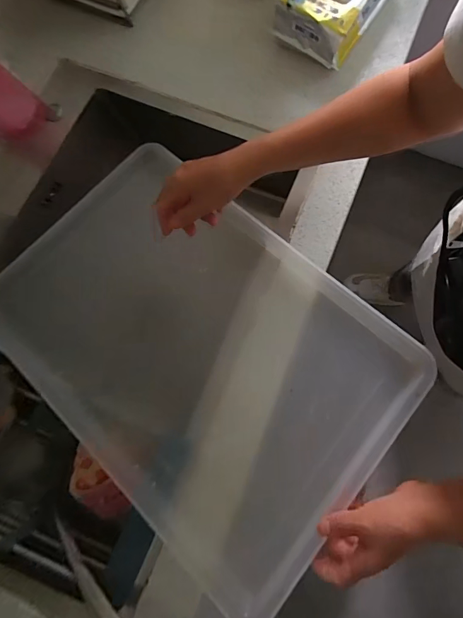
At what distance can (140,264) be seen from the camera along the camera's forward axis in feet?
1.904

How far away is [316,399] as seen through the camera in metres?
0.503

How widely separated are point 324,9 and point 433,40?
12.38 inches

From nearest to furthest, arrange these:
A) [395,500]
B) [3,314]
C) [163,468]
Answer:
[395,500] → [163,468] → [3,314]

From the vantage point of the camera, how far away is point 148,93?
0.606 metres

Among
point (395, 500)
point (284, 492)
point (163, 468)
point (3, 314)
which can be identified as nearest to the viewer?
point (395, 500)

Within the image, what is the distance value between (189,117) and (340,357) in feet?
1.393

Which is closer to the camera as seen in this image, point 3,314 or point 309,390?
point 309,390

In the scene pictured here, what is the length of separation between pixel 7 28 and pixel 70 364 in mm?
520

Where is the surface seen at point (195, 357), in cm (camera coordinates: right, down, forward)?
(-3.4, 5.3, 56.8)

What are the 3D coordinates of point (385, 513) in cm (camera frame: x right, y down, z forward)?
(15.3, 18.6, 39.4)

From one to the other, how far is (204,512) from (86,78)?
62.8 cm

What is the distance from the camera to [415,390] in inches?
17.45

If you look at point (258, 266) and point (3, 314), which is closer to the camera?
point (258, 266)

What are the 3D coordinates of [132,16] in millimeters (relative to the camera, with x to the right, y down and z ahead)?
(-156, -484, 607)

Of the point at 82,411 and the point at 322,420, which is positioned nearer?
the point at 322,420

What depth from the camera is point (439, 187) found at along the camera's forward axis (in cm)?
132.0

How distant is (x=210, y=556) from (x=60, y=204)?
0.524 meters

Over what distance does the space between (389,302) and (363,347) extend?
802 millimetres

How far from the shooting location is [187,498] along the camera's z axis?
0.527 metres

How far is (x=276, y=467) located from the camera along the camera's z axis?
502 mm

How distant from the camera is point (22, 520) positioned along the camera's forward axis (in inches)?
25.31

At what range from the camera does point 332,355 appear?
50.8 centimetres
